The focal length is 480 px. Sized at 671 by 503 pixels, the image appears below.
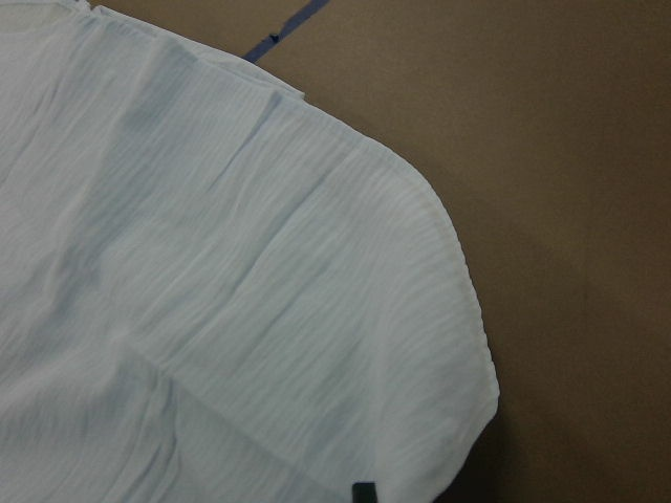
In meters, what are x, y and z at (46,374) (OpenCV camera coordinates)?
(-0.165, 0.071, 0.275)

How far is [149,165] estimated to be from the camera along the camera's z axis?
303 millimetres

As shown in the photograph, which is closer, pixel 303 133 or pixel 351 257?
pixel 351 257

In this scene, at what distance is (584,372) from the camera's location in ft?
0.668

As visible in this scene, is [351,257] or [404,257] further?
[351,257]

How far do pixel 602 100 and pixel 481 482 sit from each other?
0.187 m

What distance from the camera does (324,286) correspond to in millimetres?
238

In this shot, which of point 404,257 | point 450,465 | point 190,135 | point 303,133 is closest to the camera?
point 450,465

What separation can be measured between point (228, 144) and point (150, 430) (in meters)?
0.164

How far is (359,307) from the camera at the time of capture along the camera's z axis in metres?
0.226

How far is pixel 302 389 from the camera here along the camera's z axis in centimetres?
22.1

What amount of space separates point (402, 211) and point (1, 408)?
0.255 m

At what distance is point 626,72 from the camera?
9.29 inches

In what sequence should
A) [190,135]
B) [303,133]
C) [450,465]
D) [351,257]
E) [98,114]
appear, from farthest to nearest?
[98,114] → [190,135] → [303,133] → [351,257] → [450,465]

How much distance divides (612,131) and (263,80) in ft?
0.637

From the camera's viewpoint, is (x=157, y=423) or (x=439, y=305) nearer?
(x=439, y=305)

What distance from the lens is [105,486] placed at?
0.244 m

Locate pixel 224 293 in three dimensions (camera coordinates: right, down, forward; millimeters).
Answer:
(-60, 23, 258)

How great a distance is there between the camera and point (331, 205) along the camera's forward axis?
0.254 metres

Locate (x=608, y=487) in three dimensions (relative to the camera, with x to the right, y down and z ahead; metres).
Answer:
(0.107, 0.094, 0.190)

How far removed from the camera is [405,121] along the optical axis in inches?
10.37

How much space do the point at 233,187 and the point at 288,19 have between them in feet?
0.382
